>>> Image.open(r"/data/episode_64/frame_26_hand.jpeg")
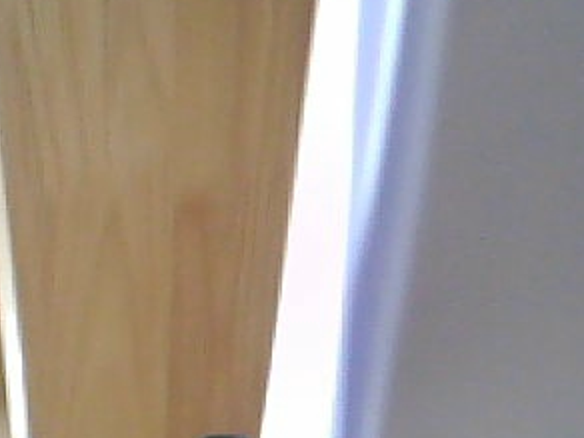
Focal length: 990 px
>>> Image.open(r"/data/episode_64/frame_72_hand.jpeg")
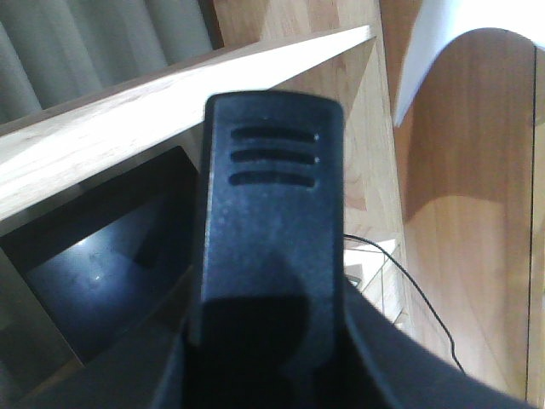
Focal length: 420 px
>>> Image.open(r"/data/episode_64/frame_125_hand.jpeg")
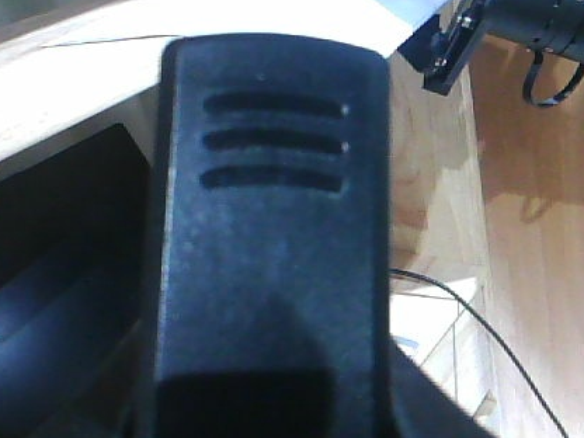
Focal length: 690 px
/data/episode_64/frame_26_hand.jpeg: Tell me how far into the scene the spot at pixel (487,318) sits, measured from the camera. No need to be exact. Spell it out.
Two hundred nine millimetres

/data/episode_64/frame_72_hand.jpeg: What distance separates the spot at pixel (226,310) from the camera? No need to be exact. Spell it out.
Seventy-seven millimetres

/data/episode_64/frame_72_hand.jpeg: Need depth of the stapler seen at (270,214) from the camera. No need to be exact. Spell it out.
Eighty-two millimetres

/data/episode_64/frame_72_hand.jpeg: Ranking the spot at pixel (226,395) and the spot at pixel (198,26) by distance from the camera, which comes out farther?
The spot at pixel (198,26)

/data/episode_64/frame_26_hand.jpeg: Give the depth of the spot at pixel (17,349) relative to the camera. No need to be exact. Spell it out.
Three hundred forty-three millimetres

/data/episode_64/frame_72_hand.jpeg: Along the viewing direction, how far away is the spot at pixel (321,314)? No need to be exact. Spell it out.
Seventy-nine millimetres

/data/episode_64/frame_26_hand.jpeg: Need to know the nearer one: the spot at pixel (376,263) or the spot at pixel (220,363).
The spot at pixel (376,263)

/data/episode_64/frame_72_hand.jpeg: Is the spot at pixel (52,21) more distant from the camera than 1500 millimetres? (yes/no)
No

